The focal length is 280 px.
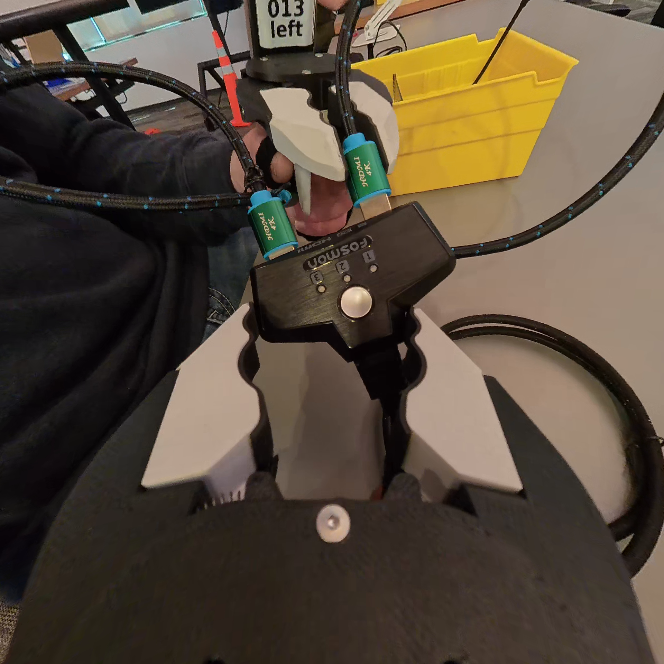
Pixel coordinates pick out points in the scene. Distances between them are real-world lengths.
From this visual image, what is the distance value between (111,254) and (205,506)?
289 mm

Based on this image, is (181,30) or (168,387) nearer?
(168,387)

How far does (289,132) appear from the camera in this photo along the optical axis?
0.14 m

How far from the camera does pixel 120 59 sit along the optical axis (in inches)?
146.36

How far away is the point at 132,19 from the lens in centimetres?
357.1

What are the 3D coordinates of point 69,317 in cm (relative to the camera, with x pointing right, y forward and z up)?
(-19.7, 20.8, 1.1)

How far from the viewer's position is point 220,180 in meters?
0.27

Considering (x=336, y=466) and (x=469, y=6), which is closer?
(x=336, y=466)

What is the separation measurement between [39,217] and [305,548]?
311 millimetres

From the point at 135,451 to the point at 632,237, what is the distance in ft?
1.26

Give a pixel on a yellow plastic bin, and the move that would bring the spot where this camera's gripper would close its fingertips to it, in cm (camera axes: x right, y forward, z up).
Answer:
(467, 118), offset (13.9, 13.5, 20.5)

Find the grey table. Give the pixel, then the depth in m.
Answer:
(539, 287), 0.238 m

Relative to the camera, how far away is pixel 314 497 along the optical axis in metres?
0.18

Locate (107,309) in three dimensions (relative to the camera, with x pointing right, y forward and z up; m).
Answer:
(-0.187, 0.233, 0.019)

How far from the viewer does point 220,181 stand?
0.27 m

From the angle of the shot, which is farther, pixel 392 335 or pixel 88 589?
pixel 392 335

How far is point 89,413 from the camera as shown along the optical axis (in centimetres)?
20.6

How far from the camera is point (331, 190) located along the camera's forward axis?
0.712ft

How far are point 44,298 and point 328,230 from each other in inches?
8.65

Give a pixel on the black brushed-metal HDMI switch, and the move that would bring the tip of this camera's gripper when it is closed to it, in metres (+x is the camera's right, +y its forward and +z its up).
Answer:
(354, 276), offset (0.010, -0.022, 0.011)
